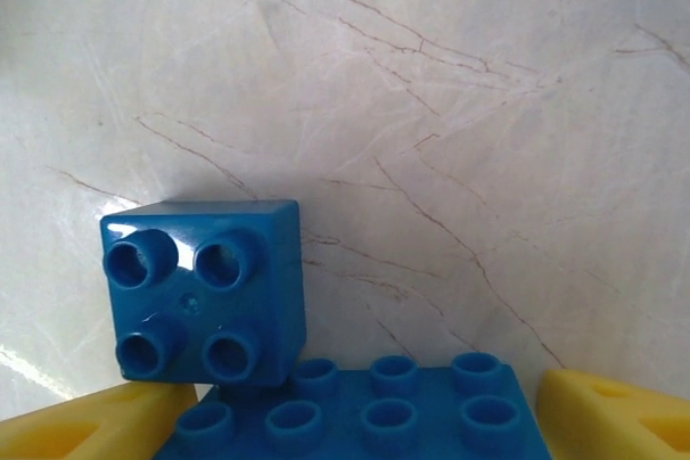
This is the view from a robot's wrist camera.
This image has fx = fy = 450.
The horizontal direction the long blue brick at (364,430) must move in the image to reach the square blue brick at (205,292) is left.
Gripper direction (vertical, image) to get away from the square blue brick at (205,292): down.
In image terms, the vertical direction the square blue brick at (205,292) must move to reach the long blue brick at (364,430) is down.
